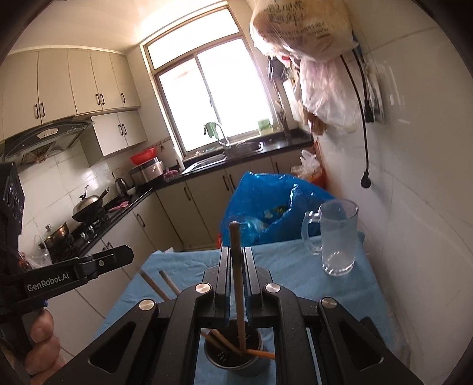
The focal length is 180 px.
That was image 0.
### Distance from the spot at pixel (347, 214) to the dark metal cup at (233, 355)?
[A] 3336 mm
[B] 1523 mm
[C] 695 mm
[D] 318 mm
D

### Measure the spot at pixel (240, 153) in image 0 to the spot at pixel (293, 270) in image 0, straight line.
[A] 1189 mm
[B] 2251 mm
A

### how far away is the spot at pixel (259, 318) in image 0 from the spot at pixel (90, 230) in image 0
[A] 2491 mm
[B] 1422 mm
B

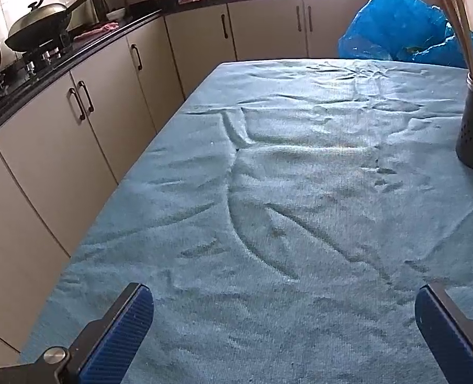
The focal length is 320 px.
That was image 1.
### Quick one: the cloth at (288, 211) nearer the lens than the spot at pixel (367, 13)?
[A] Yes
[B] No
A

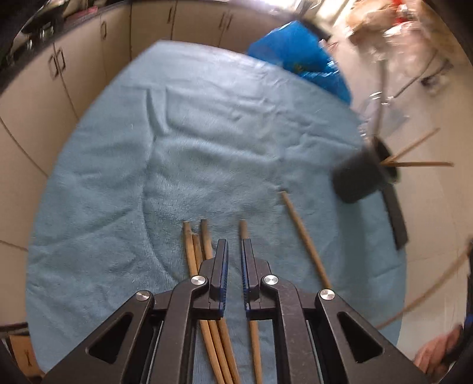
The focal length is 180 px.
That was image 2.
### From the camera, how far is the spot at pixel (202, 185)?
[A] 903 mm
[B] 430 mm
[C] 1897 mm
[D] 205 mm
D

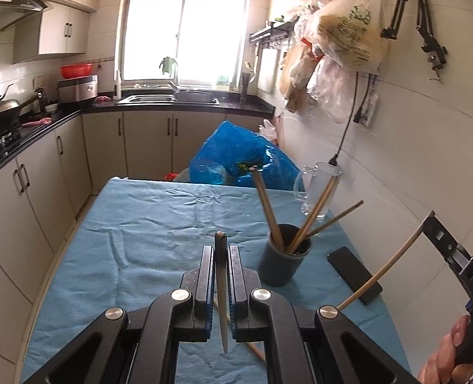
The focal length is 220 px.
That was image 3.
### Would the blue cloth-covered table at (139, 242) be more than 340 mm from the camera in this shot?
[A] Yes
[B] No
A

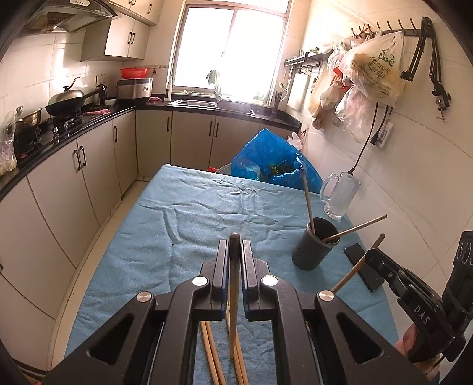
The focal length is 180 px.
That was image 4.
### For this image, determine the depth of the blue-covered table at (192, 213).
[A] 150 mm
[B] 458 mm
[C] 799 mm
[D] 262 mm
B

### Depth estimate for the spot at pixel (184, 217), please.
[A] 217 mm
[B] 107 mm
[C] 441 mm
C

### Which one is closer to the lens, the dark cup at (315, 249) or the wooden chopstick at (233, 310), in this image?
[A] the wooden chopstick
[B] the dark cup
A

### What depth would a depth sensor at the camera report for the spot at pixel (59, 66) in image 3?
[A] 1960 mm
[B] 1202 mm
B

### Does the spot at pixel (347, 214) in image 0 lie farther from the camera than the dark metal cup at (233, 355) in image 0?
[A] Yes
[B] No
A

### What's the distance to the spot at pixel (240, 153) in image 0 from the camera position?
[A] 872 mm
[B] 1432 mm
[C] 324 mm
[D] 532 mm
B

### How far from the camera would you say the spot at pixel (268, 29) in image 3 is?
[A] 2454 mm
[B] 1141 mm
B

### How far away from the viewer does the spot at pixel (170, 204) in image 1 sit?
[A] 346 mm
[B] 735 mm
A

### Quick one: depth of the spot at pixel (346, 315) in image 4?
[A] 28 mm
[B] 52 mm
B

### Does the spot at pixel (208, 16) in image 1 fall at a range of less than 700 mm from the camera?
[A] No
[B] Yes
A

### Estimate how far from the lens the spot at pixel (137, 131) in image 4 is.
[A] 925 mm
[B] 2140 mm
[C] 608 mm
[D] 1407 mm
D

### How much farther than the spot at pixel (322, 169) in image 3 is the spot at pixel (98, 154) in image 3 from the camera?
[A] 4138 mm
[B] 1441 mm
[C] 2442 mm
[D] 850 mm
D

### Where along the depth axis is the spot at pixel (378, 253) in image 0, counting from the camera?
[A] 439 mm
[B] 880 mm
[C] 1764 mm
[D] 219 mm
A

